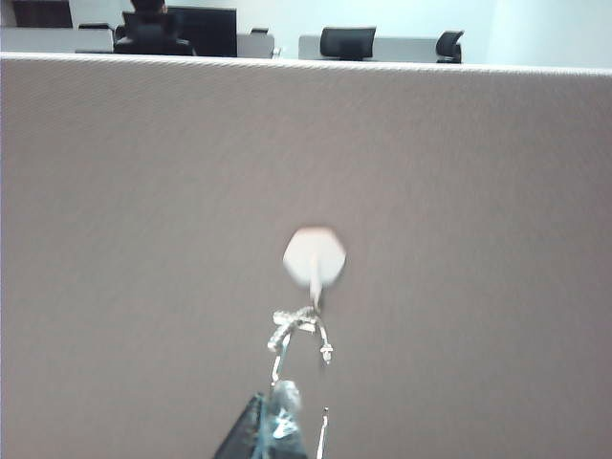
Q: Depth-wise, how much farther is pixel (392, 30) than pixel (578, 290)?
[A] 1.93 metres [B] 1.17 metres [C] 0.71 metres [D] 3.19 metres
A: A
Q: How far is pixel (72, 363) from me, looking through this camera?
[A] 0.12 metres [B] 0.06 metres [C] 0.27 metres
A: C
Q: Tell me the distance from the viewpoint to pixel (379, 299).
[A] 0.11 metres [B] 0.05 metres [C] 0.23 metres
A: C
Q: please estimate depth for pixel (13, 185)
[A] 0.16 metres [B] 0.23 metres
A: B
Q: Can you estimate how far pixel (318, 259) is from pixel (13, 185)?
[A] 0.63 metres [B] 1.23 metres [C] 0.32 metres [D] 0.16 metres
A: D
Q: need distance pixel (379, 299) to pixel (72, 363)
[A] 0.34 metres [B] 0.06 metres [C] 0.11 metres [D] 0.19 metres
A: D
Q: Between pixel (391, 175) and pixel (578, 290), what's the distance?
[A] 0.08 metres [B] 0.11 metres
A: B
